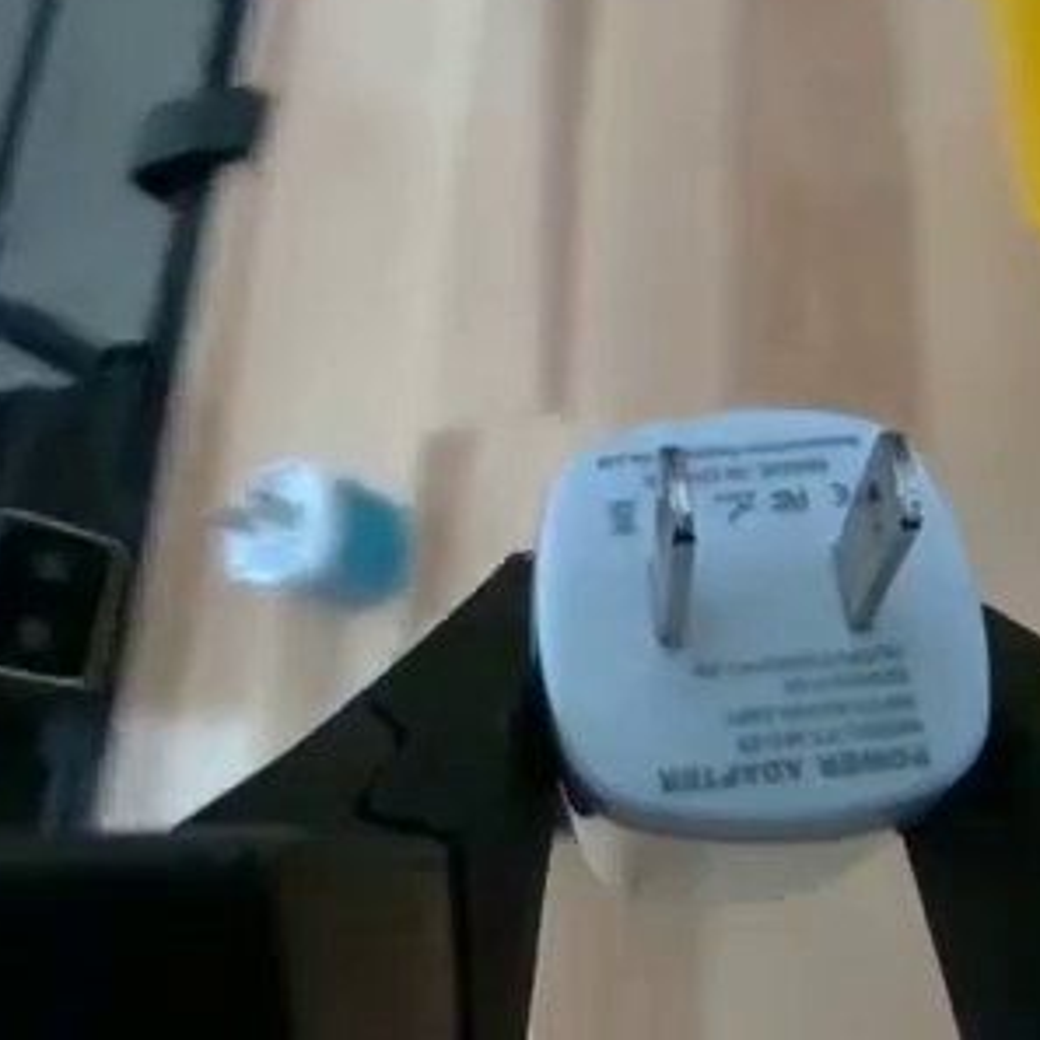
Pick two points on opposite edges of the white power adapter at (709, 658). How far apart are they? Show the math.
Actual size ≈ 2.8 cm
Edges: (545, 691), (977, 605)
Size in the image = √((977 - 545)² + (691 - 605)²) = 440 px
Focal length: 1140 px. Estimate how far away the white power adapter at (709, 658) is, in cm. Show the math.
Distance = focal length · actual size / size in the image = 1140 · 2.8 / 440 = 7.3 cm
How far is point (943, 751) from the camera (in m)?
0.069
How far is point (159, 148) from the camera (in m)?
0.394
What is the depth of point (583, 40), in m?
0.335
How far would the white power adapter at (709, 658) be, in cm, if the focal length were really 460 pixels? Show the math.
Distance = focal length · actual size / size in the image = 460 · 2.8 / 440 = 2.9 cm
